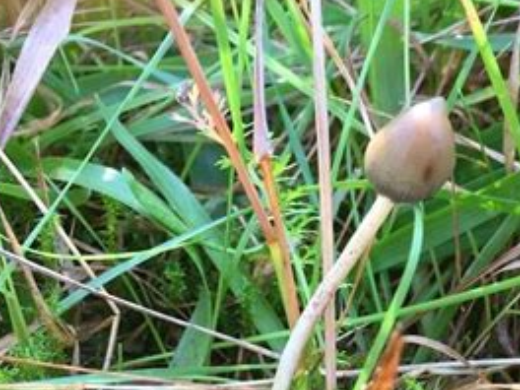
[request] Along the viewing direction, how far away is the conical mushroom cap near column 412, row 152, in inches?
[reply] That's 10.7 in.
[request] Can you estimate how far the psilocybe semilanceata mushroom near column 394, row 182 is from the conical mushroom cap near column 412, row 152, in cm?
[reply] Best guess: 0.6 cm.
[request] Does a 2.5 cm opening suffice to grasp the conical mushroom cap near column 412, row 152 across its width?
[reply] Yes.
